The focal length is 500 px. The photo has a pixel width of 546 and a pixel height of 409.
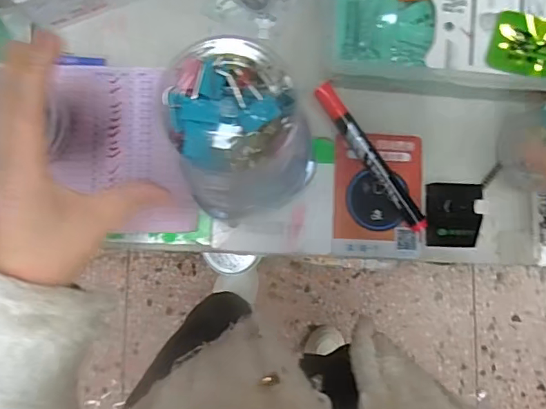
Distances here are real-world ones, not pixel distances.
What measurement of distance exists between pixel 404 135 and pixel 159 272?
1.004m

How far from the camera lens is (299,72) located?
0.425m

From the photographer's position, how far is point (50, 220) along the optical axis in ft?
0.900

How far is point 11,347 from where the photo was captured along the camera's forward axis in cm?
26.4

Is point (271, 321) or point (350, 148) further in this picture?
point (271, 321)

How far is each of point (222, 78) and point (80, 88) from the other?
209mm

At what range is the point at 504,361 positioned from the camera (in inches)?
53.10

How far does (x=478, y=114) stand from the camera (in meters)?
0.436

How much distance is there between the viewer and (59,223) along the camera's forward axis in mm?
277

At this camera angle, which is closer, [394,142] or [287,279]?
[394,142]

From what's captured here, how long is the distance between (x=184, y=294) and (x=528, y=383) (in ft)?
3.040

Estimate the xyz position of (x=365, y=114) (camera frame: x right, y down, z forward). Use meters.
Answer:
(0.081, -0.079, 0.439)

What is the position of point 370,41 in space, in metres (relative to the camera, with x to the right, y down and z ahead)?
(0.076, -0.128, 0.389)

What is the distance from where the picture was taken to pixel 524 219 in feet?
1.416

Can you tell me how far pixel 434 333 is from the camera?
134.0cm

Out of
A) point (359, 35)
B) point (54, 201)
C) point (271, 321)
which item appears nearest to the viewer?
point (54, 201)

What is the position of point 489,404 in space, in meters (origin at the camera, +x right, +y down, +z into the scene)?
(0.565, 0.520, 1.345)

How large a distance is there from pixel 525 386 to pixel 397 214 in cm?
117.2

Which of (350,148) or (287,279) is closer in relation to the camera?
(350,148)

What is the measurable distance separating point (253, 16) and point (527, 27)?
0.222 metres

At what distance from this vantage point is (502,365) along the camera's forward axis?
134.9 cm

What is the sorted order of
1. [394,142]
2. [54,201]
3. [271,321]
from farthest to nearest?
[271,321] > [394,142] > [54,201]

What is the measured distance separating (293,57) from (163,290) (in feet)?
3.309
